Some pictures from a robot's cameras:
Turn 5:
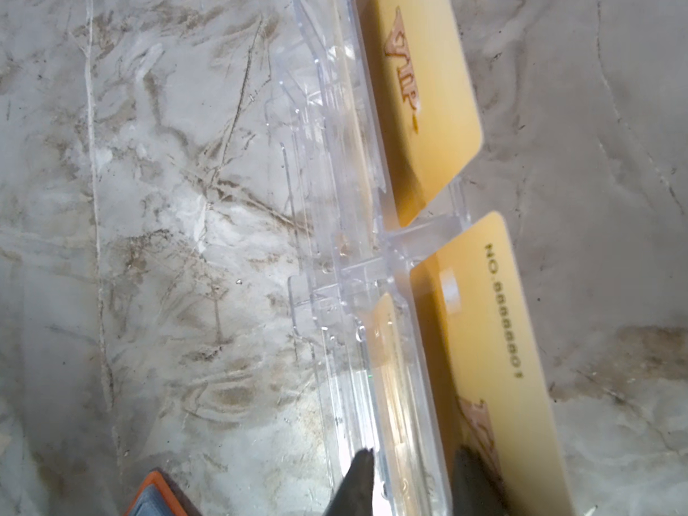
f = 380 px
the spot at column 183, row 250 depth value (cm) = 26
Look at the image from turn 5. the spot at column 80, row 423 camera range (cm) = 29
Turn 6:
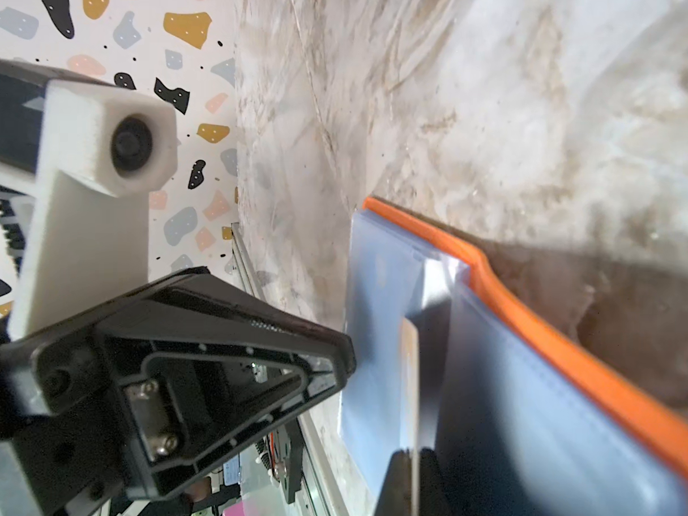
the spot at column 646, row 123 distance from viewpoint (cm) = 6
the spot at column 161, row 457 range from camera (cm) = 15
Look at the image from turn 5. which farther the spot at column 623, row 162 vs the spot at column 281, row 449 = spot at column 281, row 449
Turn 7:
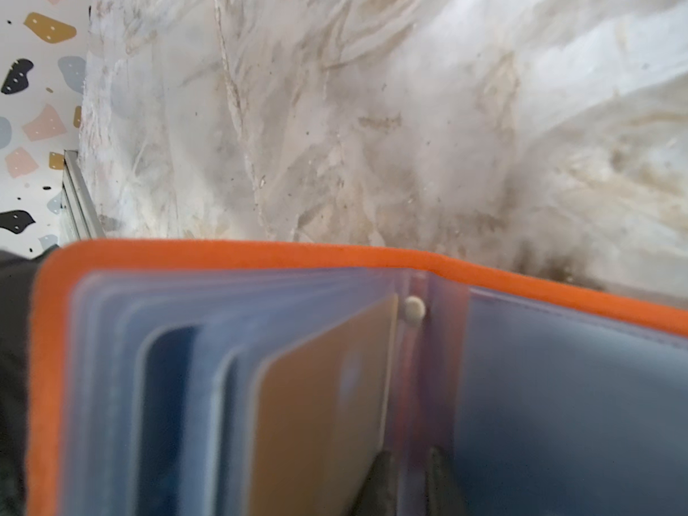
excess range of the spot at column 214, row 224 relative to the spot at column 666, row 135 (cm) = 15
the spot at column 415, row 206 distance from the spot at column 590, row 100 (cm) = 5
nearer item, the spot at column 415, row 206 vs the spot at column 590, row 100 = spot at column 590, row 100
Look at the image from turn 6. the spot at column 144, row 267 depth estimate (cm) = 19
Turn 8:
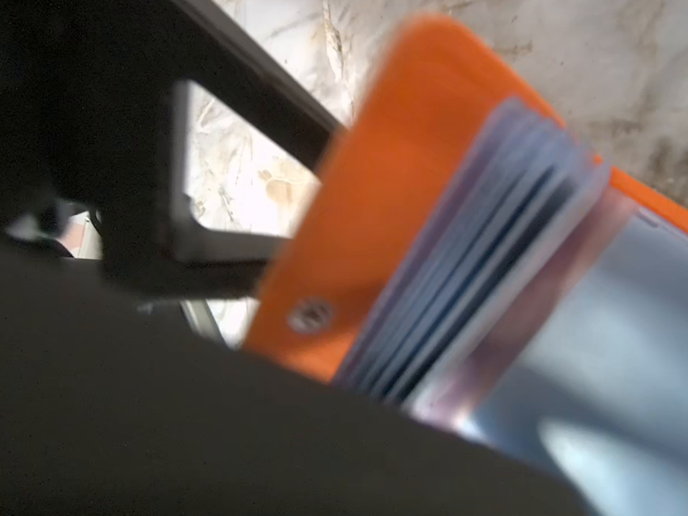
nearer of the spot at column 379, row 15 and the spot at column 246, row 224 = spot at column 379, row 15
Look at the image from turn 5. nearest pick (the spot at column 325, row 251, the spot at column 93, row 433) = spot at column 325, row 251
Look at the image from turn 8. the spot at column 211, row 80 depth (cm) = 7
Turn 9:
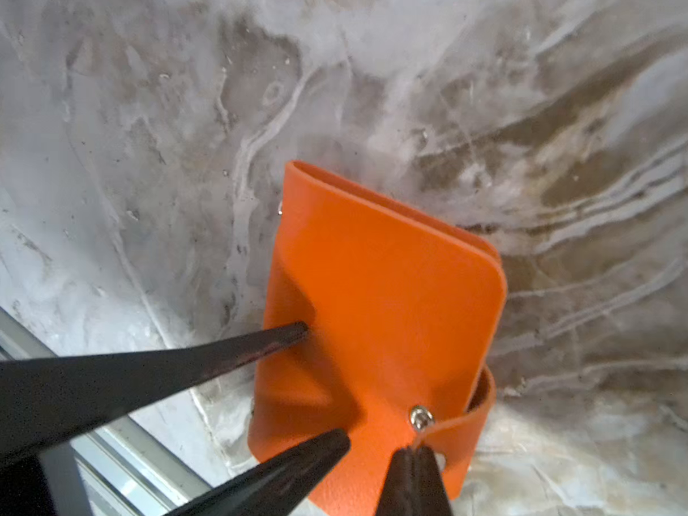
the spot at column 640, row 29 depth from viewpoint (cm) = 7
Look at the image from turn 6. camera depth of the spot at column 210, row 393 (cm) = 17
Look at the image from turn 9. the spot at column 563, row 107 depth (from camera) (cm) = 8
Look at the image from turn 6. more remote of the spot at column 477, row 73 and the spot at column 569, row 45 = spot at column 477, row 73
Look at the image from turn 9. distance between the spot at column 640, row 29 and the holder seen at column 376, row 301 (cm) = 9
